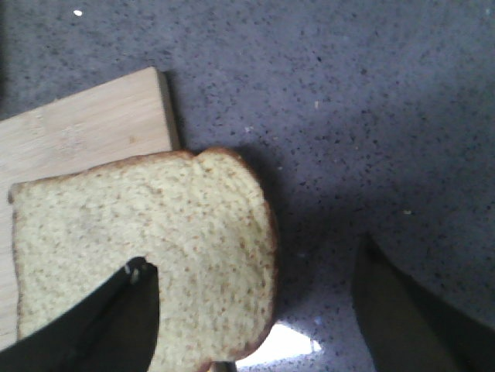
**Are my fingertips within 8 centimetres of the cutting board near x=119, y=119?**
No.

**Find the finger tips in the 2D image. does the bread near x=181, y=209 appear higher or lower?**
Higher.

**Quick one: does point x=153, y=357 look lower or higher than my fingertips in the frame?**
Lower.

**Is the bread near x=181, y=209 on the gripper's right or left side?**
left

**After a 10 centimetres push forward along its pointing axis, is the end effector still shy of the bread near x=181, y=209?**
No.

